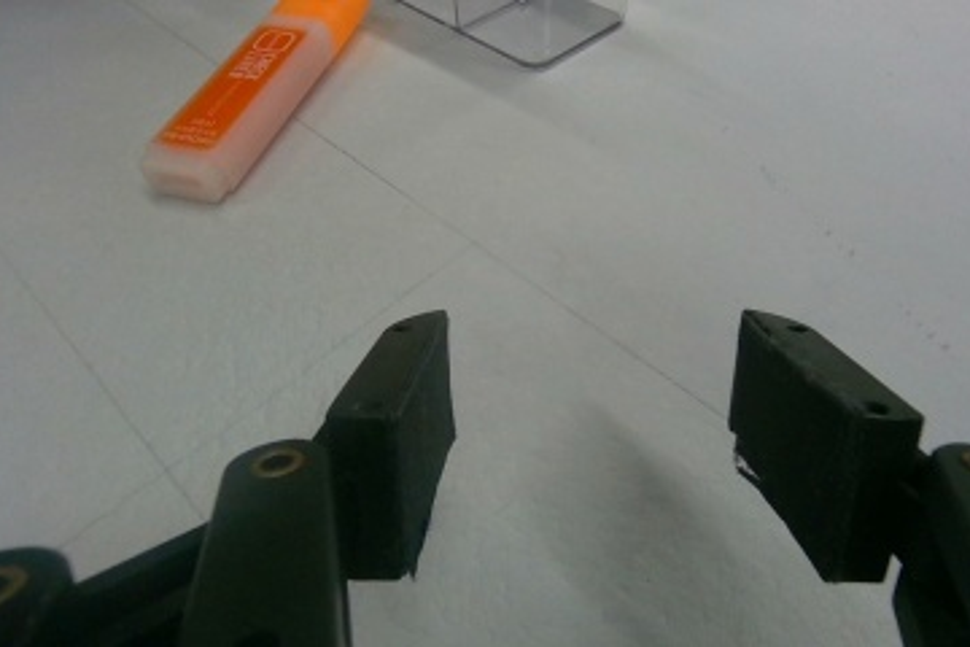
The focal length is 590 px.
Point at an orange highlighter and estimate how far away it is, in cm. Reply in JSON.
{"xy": [254, 87], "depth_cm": 18.3}
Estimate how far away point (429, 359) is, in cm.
8.7
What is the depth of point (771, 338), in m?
0.09
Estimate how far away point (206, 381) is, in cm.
14.0
